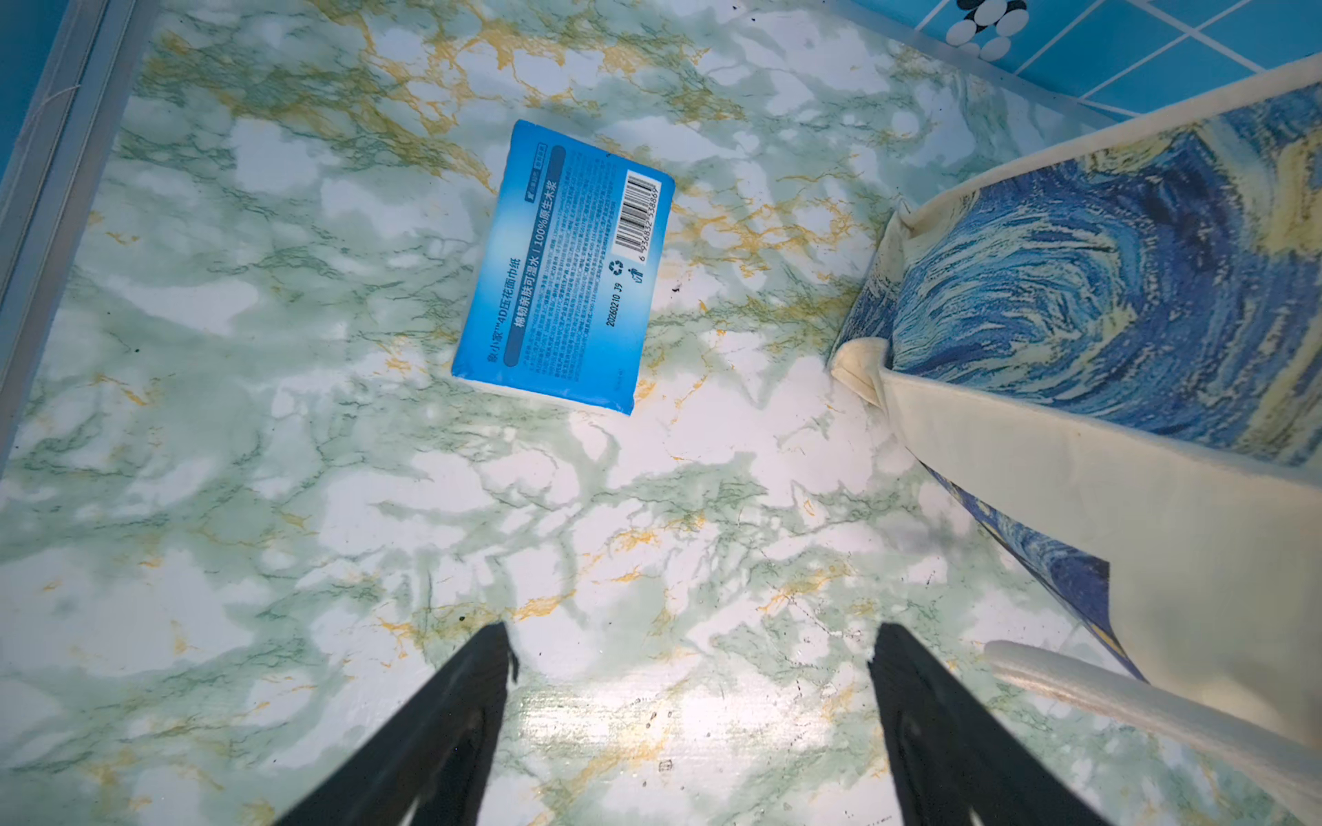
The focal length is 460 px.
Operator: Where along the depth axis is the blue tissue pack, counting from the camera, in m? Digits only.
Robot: 0.240
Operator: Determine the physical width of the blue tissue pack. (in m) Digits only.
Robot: 0.087
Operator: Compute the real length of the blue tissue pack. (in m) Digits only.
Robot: 0.128
